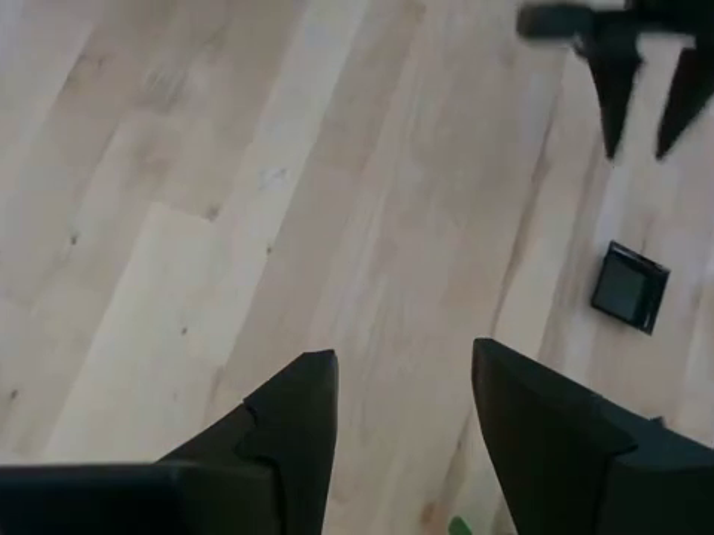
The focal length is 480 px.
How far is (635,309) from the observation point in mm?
414

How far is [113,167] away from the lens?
355 millimetres

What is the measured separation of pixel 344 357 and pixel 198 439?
0.306 metres

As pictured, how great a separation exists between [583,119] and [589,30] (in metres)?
0.179

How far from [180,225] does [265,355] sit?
0.116m

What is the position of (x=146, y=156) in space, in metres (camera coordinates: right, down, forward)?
(-0.158, -0.083, 0.361)

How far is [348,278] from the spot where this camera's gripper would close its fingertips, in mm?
267

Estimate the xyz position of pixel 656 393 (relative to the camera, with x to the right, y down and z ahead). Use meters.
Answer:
(0.259, 0.109, 0.412)

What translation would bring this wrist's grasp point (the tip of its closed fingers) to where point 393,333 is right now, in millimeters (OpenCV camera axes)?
(18, 32, 267)

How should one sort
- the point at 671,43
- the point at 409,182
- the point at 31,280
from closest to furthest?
the point at 31,280
the point at 409,182
the point at 671,43

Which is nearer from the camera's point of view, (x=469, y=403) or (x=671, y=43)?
(x=469, y=403)

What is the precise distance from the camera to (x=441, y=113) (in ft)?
1.355

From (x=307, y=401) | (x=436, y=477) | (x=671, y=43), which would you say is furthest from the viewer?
(x=671, y=43)

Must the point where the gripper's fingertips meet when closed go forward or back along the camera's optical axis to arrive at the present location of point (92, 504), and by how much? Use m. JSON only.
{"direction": "back", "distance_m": 0.074}

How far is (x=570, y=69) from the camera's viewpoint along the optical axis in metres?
0.444

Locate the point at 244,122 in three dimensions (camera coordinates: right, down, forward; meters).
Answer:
(-0.088, -0.114, 0.379)

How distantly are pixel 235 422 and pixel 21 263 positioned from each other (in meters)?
0.343

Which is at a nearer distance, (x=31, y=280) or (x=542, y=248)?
(x=31, y=280)

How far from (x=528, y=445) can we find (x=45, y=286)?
35.5 cm

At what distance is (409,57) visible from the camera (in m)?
0.416

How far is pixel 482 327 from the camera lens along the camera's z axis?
0.391 metres

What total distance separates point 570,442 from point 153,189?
13.93 inches

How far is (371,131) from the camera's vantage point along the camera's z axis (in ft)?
1.307

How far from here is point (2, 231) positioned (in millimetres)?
334

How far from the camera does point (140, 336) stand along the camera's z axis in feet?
1.118

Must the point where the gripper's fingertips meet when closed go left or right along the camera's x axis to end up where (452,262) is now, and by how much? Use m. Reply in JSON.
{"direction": "right", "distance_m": 0.068}

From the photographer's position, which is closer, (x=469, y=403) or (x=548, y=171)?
(x=469, y=403)
